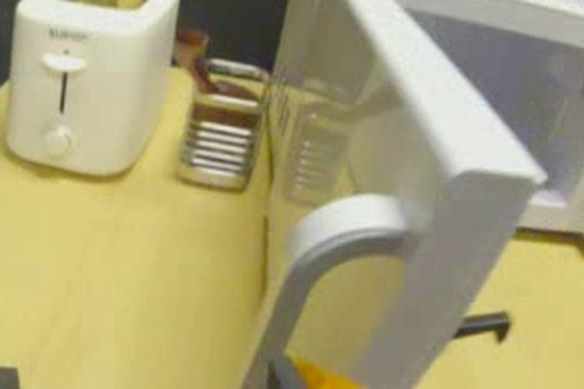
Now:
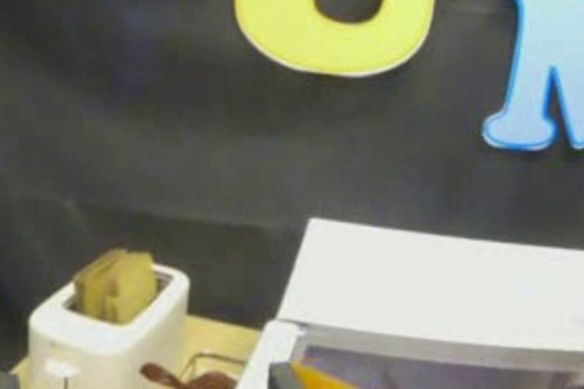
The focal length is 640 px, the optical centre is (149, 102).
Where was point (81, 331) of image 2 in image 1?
[82, 15]
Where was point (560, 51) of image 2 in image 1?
out of view
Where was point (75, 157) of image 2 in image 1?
out of view
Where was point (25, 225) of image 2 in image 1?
out of view
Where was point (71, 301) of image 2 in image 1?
out of view
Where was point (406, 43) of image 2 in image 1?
out of view
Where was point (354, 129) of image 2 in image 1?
out of view
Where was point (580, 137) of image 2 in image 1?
out of view
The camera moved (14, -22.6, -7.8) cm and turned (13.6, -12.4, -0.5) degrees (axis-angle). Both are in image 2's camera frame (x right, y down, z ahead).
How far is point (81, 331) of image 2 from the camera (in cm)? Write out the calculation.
Same point in image 1: (82, 15)
Lens distortion: too large to triangulate
Depth: about 63.4 cm
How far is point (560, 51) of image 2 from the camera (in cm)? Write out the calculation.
Same point in image 1: out of view, so can't triangulate
Depth: about 83.5 cm
